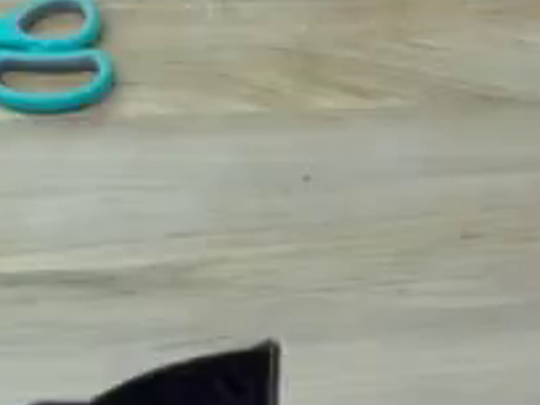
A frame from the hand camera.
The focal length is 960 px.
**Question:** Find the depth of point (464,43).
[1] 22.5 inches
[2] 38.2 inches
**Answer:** 1

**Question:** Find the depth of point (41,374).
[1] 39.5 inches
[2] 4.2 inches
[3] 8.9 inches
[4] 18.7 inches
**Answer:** 4

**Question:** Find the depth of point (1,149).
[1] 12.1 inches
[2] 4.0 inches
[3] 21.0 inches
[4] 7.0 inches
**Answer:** 3

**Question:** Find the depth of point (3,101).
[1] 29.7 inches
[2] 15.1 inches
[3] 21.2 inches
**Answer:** 3

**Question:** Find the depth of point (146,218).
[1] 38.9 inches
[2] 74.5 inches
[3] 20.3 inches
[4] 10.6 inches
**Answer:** 3

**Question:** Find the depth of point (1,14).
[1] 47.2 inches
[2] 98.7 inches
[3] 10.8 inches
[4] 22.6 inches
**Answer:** 4

